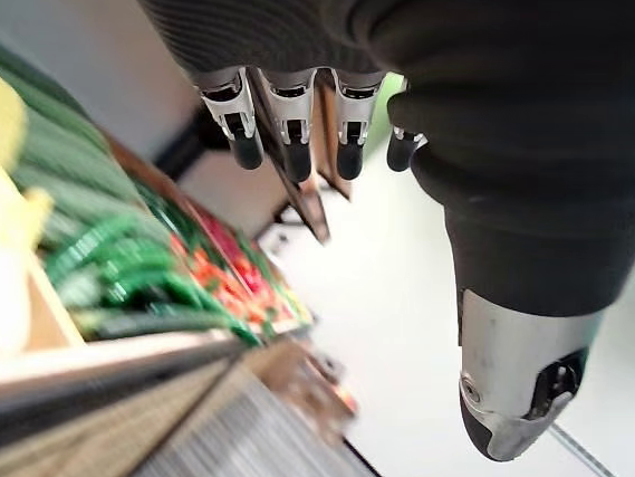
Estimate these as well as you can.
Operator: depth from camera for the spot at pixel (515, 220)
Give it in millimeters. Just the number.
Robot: 63
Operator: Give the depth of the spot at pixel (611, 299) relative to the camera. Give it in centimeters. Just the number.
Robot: 7.2
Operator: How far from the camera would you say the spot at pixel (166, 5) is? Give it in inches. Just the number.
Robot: 3.0
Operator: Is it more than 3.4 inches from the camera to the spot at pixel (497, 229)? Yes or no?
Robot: No
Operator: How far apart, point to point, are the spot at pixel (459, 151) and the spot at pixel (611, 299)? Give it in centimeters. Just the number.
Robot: 5.0
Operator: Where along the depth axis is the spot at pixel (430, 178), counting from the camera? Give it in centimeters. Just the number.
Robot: 7.2
